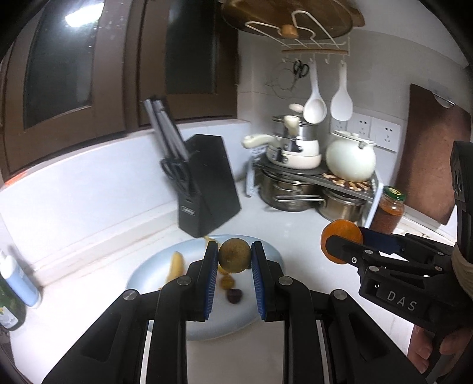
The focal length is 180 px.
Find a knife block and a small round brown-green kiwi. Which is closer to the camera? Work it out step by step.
Knife block: pixel (212, 203), depth ~ 42.1 cm
Small round brown-green kiwi: pixel (235, 251), depth ~ 11.1 cm
Compare the depths: 11.1 < 42.1
Closer to the camera: small round brown-green kiwi
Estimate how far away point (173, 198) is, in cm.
47.0
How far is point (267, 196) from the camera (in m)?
0.573
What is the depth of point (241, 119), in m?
0.613
